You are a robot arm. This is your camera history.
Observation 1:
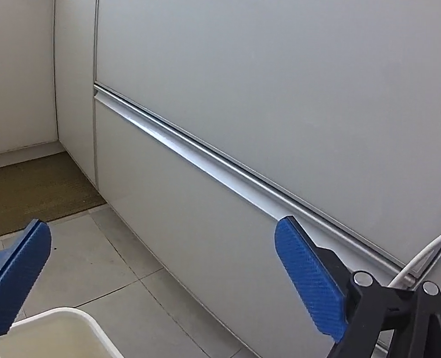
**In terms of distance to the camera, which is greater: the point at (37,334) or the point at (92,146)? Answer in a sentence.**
Looking at the point at (37,334) and the point at (92,146), the one further back is the point at (92,146).

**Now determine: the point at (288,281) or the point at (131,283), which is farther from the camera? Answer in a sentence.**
Ranking the point at (288,281) and the point at (131,283) by depth, the farther comes out as the point at (131,283).

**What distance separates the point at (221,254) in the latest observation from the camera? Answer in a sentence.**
The point at (221,254) in the latest observation sits 43.9 centimetres from the camera.

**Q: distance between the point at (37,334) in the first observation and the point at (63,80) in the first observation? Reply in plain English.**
Straight-line distance, the point at (37,334) in the first observation to the point at (63,80) in the first observation: 77.3 centimetres.

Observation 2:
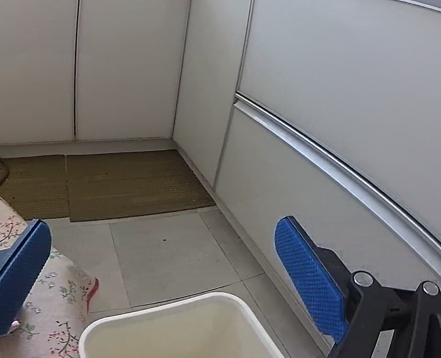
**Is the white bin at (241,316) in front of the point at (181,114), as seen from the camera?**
yes

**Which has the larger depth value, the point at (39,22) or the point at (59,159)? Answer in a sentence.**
Comparing the point at (39,22) with the point at (59,159), the object at greater depth is the point at (59,159).

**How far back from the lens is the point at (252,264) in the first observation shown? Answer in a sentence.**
The distance from the camera to the point at (252,264) in the first observation shown comes out to 39.6 centimetres.

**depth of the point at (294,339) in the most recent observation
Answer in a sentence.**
The camera depth at the point at (294,339) in the most recent observation is 58.4 centimetres.

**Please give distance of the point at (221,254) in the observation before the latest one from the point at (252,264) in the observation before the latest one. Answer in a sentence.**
The point at (252,264) in the observation before the latest one lies at a distance from the point at (221,254) in the observation before the latest one of about 6.2 centimetres.

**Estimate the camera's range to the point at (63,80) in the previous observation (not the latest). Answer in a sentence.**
The point at (63,80) in the previous observation (not the latest) has a depth from the camera of 75.4 centimetres.

